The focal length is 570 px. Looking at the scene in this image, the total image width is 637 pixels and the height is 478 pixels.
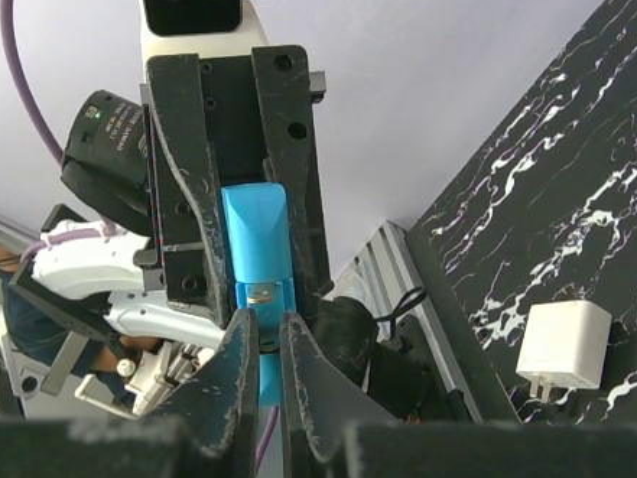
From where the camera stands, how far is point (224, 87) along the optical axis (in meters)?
0.234

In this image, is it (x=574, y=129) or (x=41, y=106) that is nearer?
(x=574, y=129)

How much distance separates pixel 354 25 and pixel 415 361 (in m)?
0.403

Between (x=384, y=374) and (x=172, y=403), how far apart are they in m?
0.455

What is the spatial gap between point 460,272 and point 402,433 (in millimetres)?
600

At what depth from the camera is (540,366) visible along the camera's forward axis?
1.381ft

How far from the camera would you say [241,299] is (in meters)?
0.152

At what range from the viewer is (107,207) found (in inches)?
12.46

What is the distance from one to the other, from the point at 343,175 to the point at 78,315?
16.04 inches

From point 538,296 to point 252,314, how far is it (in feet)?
1.375

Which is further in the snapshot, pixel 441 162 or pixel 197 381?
pixel 441 162

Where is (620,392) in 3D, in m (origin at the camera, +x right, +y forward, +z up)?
(0.203, 0.394, -0.104)

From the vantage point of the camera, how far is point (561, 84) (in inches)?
24.66

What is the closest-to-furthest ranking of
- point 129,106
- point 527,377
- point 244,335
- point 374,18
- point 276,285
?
1. point 244,335
2. point 276,285
3. point 129,106
4. point 527,377
5. point 374,18

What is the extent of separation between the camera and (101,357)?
0.613m

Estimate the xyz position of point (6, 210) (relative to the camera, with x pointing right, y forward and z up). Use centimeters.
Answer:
(-44.4, 77.2, 4.1)

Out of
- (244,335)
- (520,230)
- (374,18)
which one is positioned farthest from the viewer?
(374,18)

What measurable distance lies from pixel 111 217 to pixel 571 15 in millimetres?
600

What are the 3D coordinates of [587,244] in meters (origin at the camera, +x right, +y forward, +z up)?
(0.222, 0.484, -0.005)

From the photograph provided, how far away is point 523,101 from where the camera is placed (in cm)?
67.3

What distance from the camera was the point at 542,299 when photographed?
49.7 centimetres

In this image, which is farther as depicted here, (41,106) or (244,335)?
(41,106)

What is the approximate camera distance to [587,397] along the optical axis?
41.3cm
